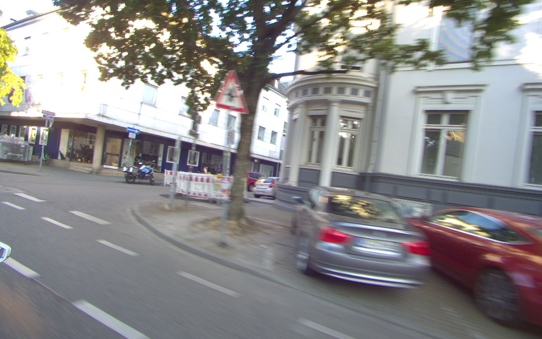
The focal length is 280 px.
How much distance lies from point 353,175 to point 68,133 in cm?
2092

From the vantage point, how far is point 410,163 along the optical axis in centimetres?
957

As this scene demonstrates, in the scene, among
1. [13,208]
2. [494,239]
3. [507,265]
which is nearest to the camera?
[507,265]

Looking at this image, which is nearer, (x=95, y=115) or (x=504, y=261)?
(x=504, y=261)

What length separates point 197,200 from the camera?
474 inches

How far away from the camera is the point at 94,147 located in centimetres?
2164

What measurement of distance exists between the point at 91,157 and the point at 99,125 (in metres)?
4.45

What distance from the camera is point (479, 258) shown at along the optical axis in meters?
4.17

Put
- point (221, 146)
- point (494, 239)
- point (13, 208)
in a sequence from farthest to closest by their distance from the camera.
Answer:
point (221, 146), point (13, 208), point (494, 239)

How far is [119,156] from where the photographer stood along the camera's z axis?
21.2 metres

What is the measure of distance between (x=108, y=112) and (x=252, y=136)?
50.4 feet

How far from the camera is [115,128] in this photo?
762 inches

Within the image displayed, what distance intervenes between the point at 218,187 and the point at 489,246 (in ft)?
30.1

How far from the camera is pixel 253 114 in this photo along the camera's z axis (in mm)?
6939

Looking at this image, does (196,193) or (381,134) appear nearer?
(381,134)

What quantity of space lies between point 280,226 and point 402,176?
15.2 feet

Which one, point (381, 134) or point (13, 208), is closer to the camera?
point (13, 208)

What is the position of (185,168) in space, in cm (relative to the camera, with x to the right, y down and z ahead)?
(-740, -71, 2382)

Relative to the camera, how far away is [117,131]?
21.1 meters

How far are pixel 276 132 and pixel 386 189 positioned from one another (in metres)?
25.2

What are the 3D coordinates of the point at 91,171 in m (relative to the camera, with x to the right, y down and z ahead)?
(-11.73, -0.33, 18.07)

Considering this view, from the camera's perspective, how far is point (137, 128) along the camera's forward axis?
18340 millimetres

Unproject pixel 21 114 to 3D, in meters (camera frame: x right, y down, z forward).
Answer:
(-17.83, -4.25, 19.77)
